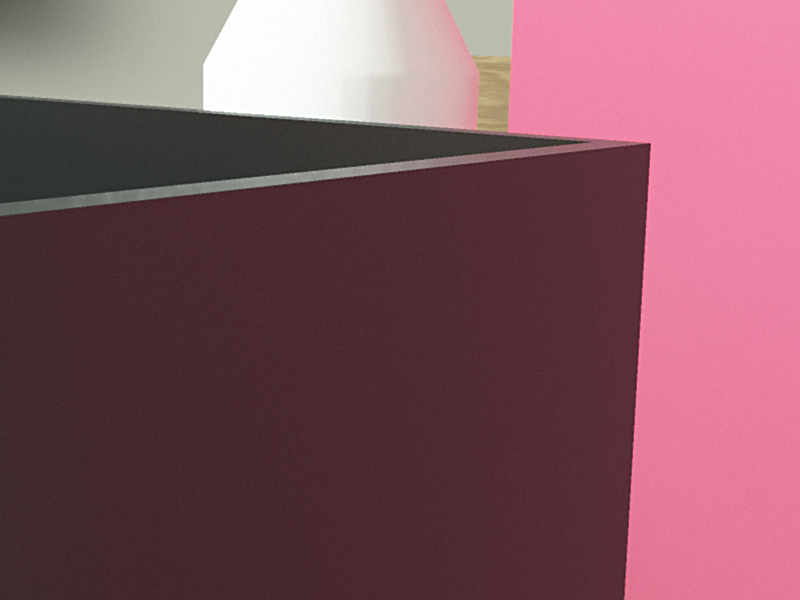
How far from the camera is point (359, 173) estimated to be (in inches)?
10.73

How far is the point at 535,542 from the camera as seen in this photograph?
1.127 ft

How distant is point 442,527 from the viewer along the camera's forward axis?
0.308 m

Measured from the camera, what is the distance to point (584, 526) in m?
0.364

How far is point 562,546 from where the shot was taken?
1.165ft

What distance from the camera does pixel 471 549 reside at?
0.319 metres

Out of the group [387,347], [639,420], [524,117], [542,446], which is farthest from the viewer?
[524,117]

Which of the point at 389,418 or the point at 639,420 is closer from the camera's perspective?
the point at 389,418

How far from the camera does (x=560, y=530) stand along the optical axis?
0.353 m

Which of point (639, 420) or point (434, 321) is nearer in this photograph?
point (434, 321)

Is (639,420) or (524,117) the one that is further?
(524,117)

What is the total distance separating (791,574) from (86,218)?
560 millimetres

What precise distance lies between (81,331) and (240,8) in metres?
0.261

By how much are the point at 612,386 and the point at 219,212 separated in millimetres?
155

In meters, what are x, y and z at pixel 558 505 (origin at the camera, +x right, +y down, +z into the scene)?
(0.037, 0.048, 0.351)

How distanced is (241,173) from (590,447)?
136mm

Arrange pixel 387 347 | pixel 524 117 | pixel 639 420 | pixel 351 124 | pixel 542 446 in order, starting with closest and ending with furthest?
pixel 387 347, pixel 542 446, pixel 351 124, pixel 639 420, pixel 524 117

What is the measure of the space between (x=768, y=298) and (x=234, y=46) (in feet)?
1.152

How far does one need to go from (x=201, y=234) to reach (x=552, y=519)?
0.476 ft

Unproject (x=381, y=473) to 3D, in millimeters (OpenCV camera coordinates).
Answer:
(-4, 33, 287)

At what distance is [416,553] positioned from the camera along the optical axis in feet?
0.988

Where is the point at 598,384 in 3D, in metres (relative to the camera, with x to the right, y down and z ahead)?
(0.048, 0.020, 0.360)

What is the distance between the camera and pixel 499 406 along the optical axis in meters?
0.322
